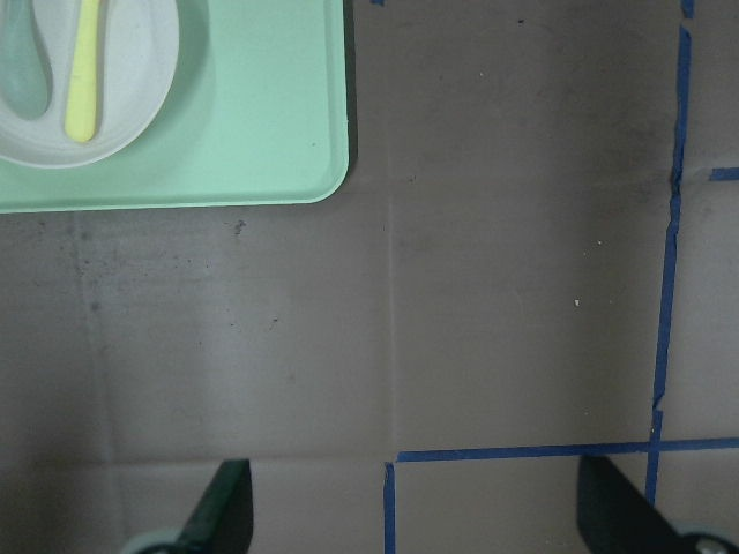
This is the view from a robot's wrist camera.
A string stretched from the spot at (29, 178) to the spot at (109, 148) would measure 69 mm.
When the spot at (143, 210) and the spot at (684, 531) are compared by distance to the camera, the closer is the spot at (143, 210).
From the viewpoint of this photo, the spot at (628, 247) is 447 mm away.
